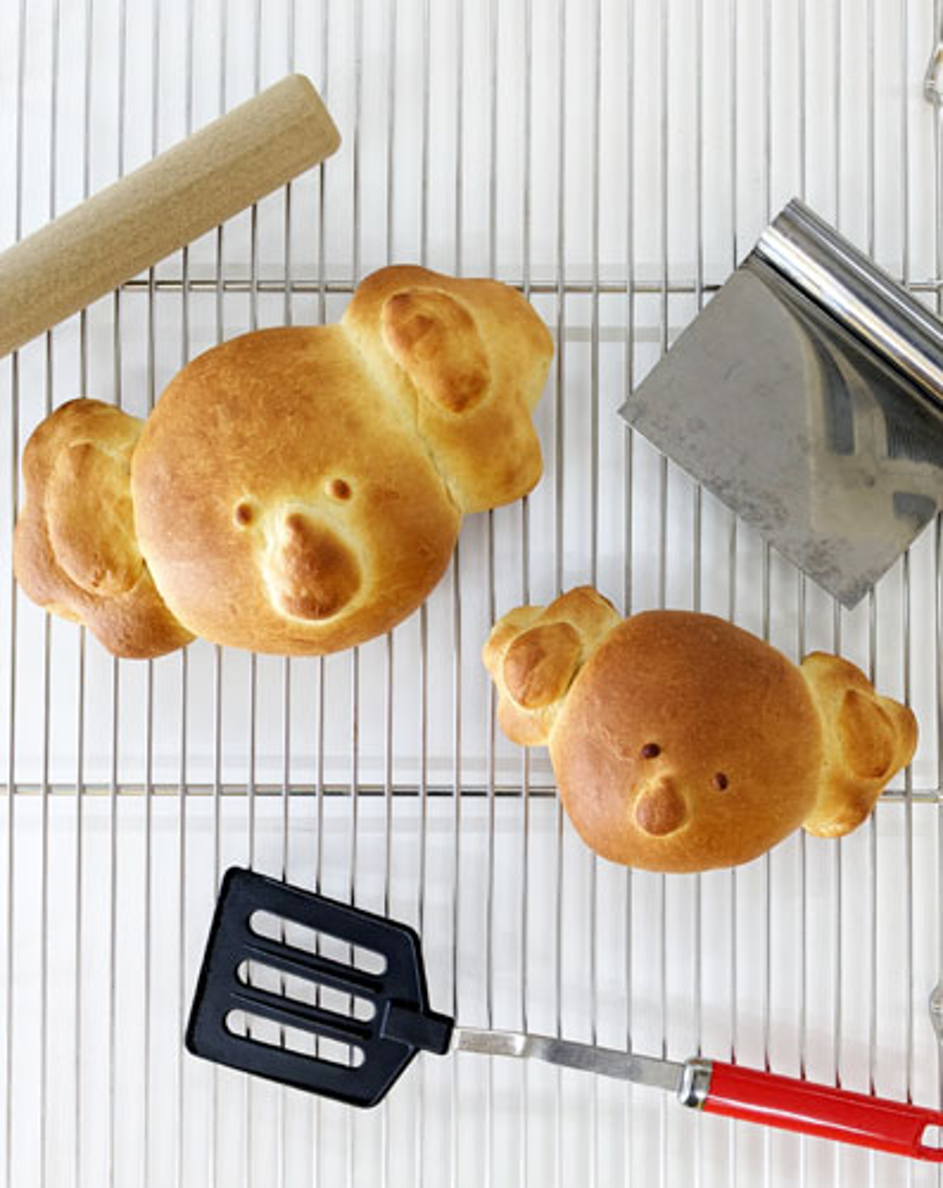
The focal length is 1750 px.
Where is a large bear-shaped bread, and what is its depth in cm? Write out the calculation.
Pixel: (290, 476)
Edge pixels: (29, 590), (552, 352)
Span in the image = √((552 - 29)² + (590 - 352)²) = 575 px
Actual span ≈ 25.5 cm
Distance from the camera = focal length × actual span / span in the image = 1750 × 25.5 / 575 = 77.6 cm
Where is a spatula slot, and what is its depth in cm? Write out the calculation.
Pixel: (317, 942)
Edge pixels: (250, 918), (385, 968)
Span in the image = √((385 - 250)² + (968 - 918)²) = 144 px
Actual span ≈ 7.1 cm
Distance from the camera = focal length × actual span / span in the image = 1750 × 7.1 / 144 = 86.3 cm
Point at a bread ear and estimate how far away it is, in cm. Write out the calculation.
Pixel: (89, 531)
Edge pixels: (60, 407), (122, 654)
Span in the image = √((122 - 60)² + (654 - 407)²) = 255 px
Actual span ≈ 11.8 cm
Distance from the camera = focal length × actual span / span in the image = 1750 × 11.8 / 255 = 81.0 cm
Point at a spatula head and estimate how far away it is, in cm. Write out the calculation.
Pixel: (355, 991)
Edge pixels: (207, 944), (445, 1051)
Span in the image = √((445 - 207)² + (1051 - 944)²) = 261 px
Actual span ≈ 12.4 cm
Distance from the camera = focal length × actual span / span in the image = 1750 × 12.4 / 261 = 83.1 cm
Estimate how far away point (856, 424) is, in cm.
82.2
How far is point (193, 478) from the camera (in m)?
0.77
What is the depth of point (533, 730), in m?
0.81
